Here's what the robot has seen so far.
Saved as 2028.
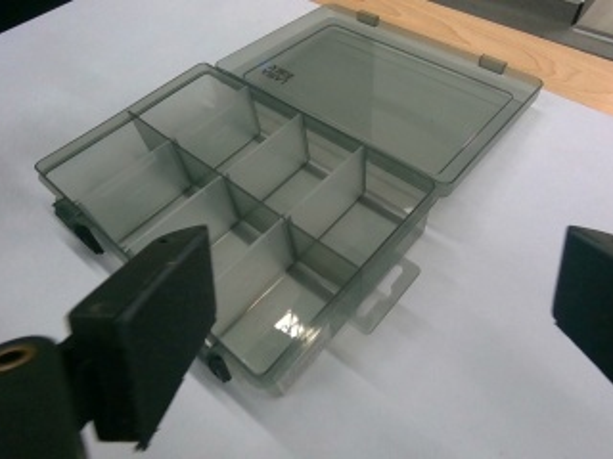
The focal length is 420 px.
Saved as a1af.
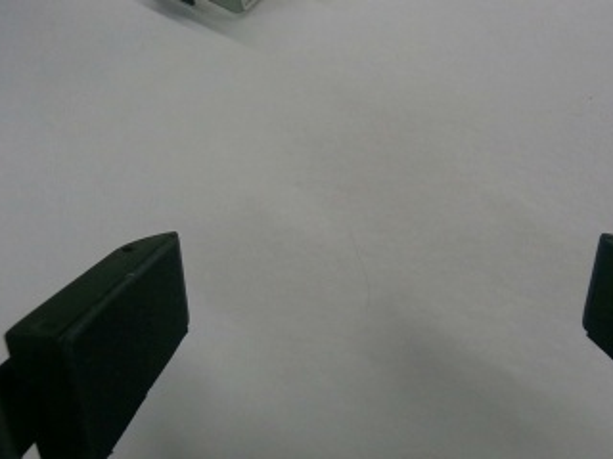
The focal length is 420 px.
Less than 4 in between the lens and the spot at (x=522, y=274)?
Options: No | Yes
No

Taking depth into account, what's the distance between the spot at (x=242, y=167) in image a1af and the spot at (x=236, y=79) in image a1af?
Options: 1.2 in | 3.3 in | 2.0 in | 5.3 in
2.0 in

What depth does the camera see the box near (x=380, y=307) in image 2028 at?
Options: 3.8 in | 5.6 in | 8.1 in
8.1 in

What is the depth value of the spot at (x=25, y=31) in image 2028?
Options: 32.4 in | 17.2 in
17.2 in

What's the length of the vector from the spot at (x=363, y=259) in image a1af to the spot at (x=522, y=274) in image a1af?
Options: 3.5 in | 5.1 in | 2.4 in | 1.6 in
2.4 in

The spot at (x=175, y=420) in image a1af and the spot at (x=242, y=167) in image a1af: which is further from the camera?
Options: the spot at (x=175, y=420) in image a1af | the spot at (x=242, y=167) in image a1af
the spot at (x=242, y=167) in image a1af

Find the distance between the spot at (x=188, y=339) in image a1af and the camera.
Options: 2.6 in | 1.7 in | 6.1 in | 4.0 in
6.1 in

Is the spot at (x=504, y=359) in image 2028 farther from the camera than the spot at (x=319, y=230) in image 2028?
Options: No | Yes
No

